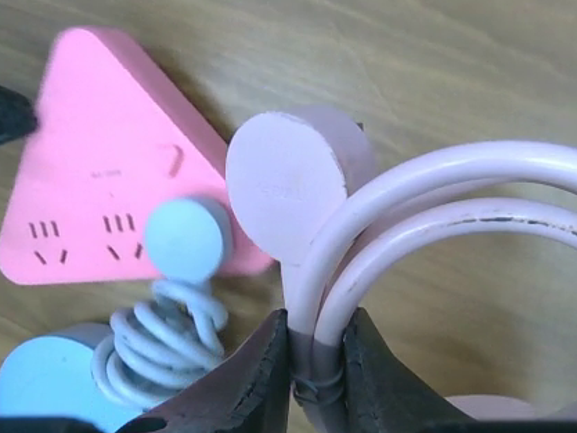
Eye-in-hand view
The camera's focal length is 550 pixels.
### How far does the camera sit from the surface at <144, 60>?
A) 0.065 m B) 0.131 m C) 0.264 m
C) 0.264 m

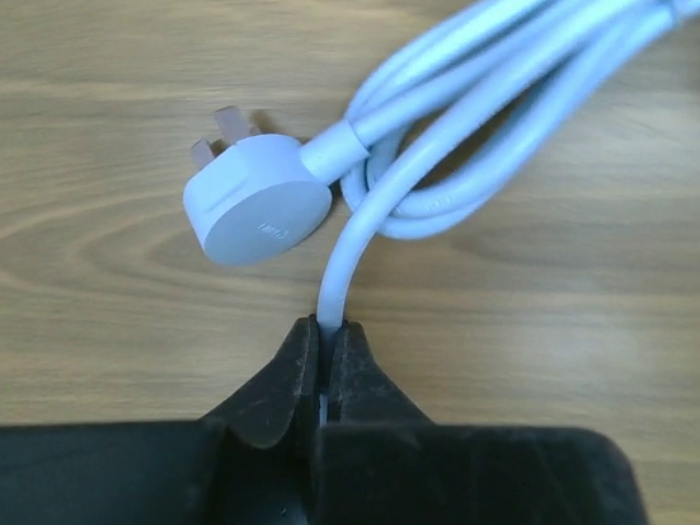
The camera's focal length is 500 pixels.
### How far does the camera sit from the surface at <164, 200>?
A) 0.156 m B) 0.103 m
A) 0.156 m

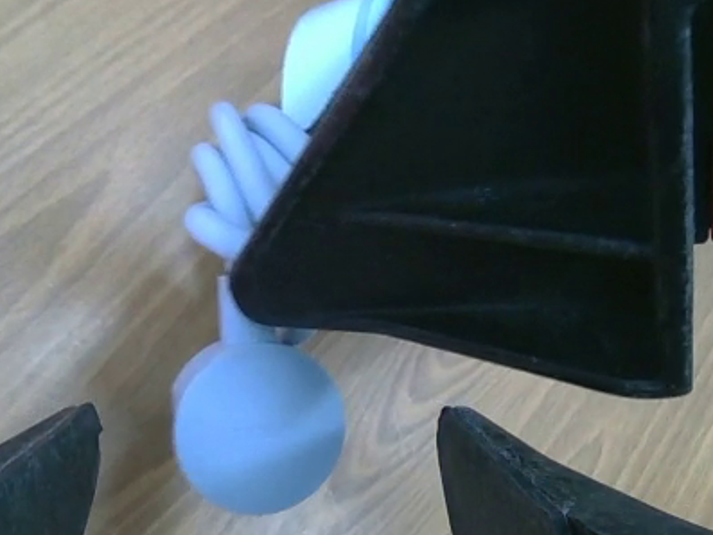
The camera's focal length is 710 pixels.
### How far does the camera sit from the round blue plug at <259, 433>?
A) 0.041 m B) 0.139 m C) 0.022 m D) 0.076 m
B) 0.139 m

